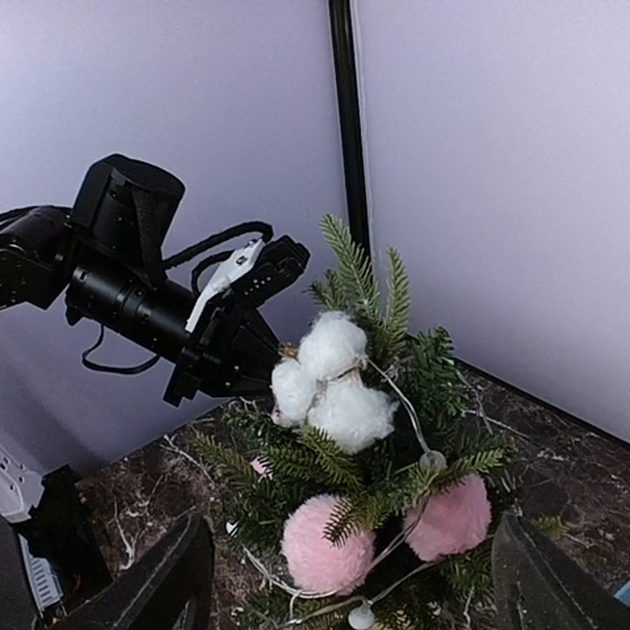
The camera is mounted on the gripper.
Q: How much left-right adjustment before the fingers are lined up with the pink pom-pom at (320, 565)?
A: Left 1.7 centimeters
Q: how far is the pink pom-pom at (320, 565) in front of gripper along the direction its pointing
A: 7.0 centimeters
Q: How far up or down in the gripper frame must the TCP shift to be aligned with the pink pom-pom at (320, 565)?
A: Down 11.9 centimeters
